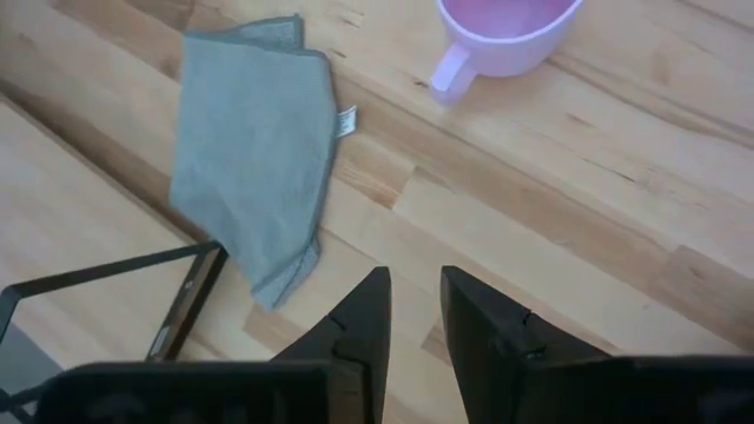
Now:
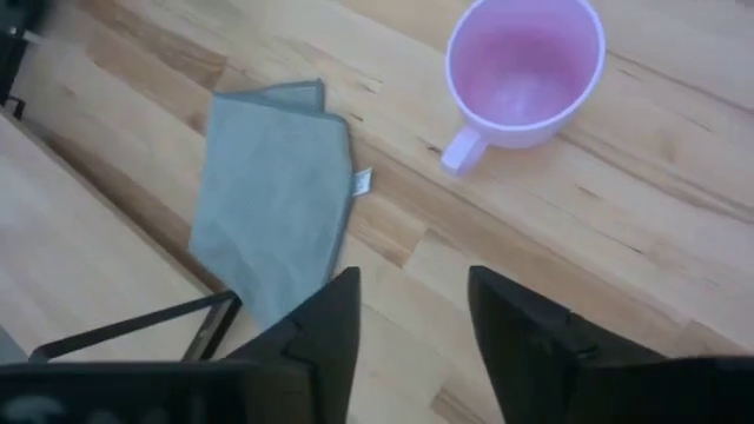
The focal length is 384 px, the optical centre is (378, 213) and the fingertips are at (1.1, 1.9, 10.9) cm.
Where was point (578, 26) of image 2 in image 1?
out of view
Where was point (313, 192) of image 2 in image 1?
[296, 136]
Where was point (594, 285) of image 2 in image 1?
[584, 215]
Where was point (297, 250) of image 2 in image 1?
[281, 197]
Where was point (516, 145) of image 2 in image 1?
[505, 71]
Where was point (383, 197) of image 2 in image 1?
[369, 136]
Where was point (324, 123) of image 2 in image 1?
[304, 60]
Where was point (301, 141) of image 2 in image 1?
[281, 82]
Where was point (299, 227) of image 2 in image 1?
[283, 173]
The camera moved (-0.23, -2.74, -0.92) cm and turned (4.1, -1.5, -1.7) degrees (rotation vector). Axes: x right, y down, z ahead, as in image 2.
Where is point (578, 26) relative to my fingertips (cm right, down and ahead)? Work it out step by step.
Match in image 1: out of view, so can't triangulate
Depth ~ 22.1 cm
Right of the camera ~ 11.7 cm
Down from the camera ~ -10.9 cm
From the fingertips = (right, down, depth) - fingertips = (11.7, -10.9, 22.1) - (1.1, 1.9, 10.9) = (10.6, -12.8, 11.2) cm
Between the fingers? no
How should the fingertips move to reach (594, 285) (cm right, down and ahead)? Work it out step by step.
Match in image 1: (584, 215)
Lens distortion: small
Without the rotation = (584, 215) rotated by (-4.1, 1.5, 1.7) degrees = (597, 249)
Shift in y = 249 - 285 = -36 px
Pixels from centre = 249 - 213 = 36 px
Depth = (focal length * move down - pixels from centre * move ahead) / shift = (384 * (-2.74) - 36 * (-0.92)) / (-36) = (-1052.16 - (-33.12)) / (-36) = -1019.04 / (-36) = 28.3 cm
Right of the camera ~ 16.1 cm
Down from the camera ~ 5.4 cm
From the fingertips = (right, down, depth) - fingertips = (16.1, 5.4, 28.3) - (1.1, 1.9, 10.9) = (15.0, 3.5, 17.4) cm
Between the fingers? no
